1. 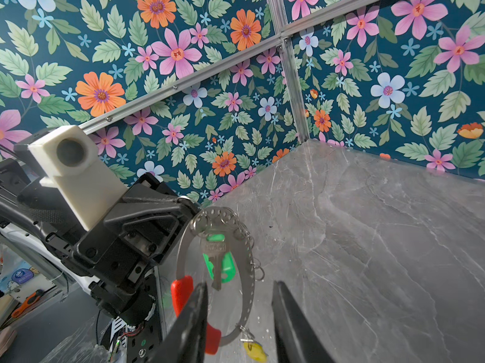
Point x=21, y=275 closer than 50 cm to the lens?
No.
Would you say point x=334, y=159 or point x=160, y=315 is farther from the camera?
Point x=334, y=159.
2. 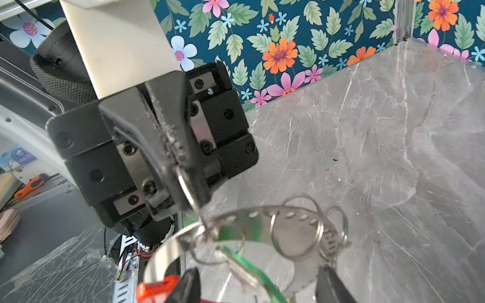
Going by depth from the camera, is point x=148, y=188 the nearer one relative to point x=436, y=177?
Yes.
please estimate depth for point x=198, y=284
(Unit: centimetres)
9.6 cm.
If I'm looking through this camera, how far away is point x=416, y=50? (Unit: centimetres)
64.4 cm.
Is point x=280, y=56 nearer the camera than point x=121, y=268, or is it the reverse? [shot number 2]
Point x=121, y=268.
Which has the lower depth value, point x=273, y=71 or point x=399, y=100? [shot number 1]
Point x=399, y=100.
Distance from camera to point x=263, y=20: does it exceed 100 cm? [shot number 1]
No.
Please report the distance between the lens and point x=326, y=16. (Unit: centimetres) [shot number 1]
55.2 cm.
